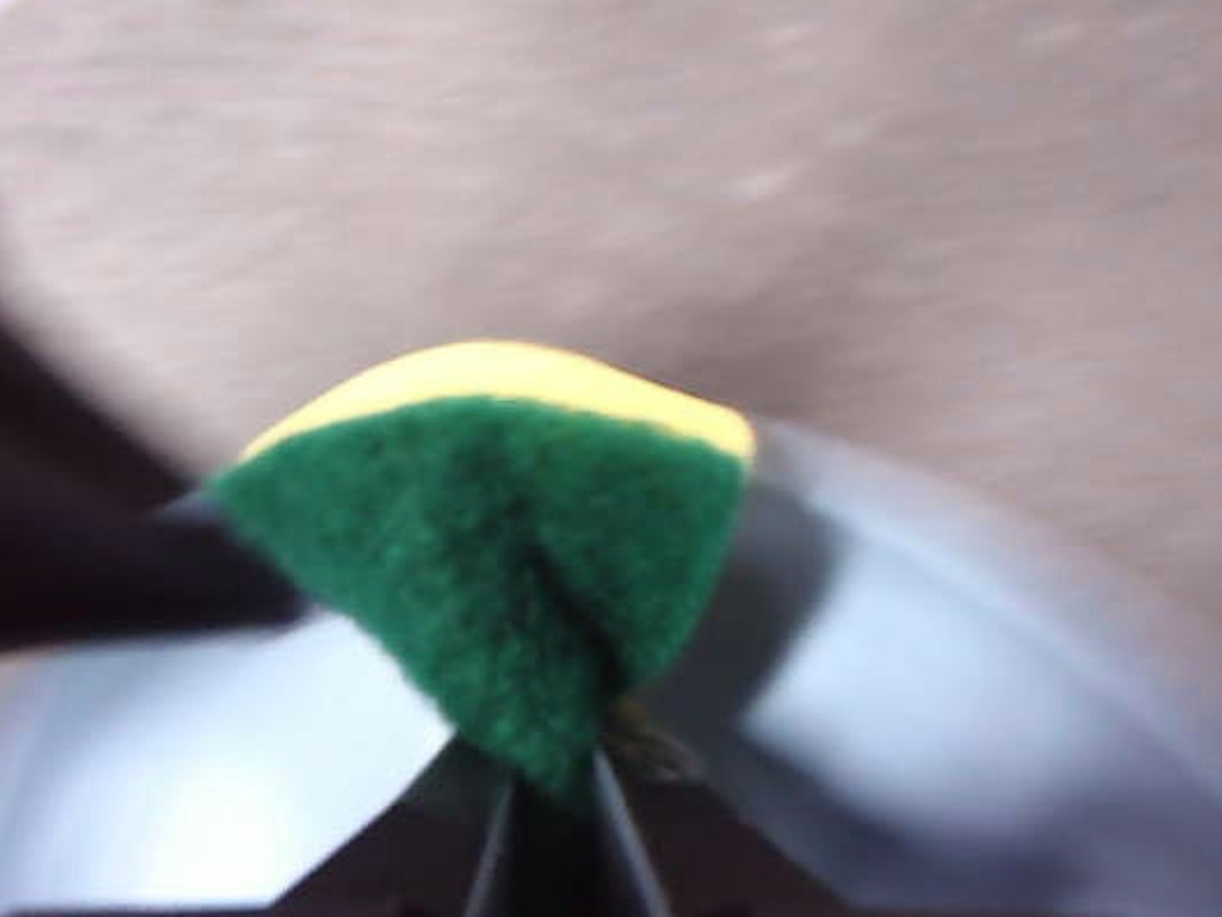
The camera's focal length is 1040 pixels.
Input: Set the gripper width for the sponge: how wide is it? A rough figure will do.
Output: 5 cm wide.
